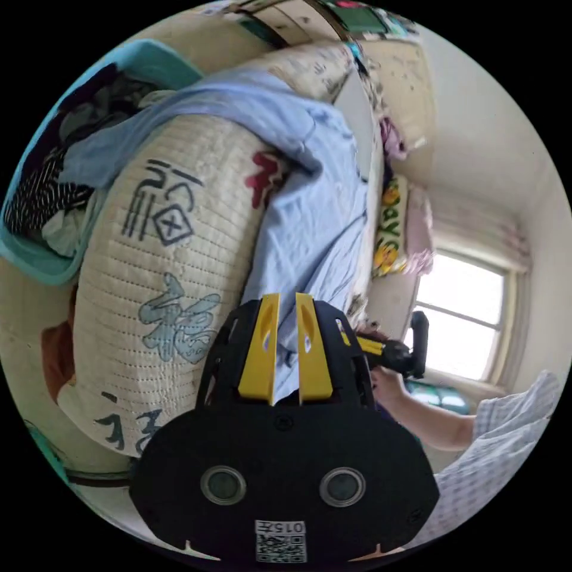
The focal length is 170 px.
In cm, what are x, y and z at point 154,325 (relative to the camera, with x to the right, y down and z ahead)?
(-12.4, 3.1, 12.4)

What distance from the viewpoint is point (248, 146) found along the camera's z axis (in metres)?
0.159

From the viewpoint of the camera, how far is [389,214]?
1.389 meters

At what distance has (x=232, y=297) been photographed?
0.203 m

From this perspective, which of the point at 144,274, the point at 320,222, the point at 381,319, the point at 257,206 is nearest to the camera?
the point at 144,274

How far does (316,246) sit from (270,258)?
0.153 metres

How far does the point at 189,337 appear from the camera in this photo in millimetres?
156

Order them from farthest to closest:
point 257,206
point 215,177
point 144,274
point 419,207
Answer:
point 419,207 → point 257,206 → point 215,177 → point 144,274

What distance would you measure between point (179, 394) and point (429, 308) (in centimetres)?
269.5

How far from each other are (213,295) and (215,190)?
0.115 metres

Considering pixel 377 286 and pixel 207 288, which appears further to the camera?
pixel 377 286

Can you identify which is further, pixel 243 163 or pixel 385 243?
pixel 385 243

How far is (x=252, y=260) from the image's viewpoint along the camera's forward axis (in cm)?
21.9

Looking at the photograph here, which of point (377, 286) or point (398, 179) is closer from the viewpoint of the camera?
point (398, 179)

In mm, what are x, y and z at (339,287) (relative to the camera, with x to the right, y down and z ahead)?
(186, -15, 577)

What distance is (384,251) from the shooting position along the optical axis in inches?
56.67

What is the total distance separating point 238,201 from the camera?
0.176 m

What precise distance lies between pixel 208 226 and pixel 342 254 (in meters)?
0.451

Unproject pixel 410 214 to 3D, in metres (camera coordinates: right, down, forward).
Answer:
(1.246, -0.782, 1.319)

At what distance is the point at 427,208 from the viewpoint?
126.2 cm

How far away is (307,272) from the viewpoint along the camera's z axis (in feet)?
1.055

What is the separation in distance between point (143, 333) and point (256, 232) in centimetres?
17.7

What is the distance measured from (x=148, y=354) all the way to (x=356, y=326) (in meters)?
1.127
